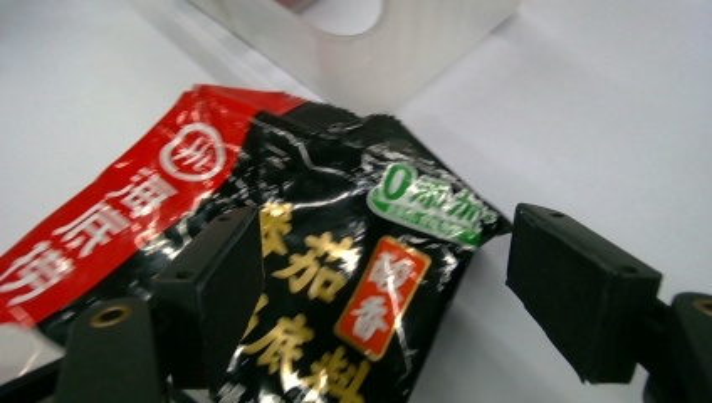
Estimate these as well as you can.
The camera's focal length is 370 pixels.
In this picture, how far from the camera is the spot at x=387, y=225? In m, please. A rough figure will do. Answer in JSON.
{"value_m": 0.11}
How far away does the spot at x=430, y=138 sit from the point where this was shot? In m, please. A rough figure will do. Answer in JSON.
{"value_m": 0.17}
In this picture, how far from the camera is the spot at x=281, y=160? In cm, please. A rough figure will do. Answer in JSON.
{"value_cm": 14}
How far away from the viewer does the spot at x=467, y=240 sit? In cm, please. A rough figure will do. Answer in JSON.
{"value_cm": 11}
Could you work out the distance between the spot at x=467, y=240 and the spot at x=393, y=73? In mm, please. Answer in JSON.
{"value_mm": 86}
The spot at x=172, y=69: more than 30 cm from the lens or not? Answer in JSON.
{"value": false}
